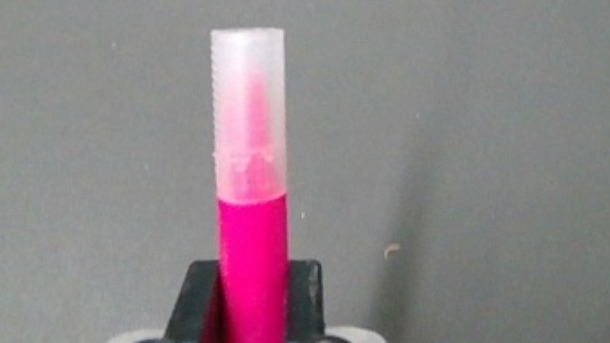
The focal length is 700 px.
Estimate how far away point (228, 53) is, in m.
0.166
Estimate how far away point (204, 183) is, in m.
0.348
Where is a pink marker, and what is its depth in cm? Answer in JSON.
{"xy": [249, 226], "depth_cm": 14.9}
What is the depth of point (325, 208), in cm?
34.4
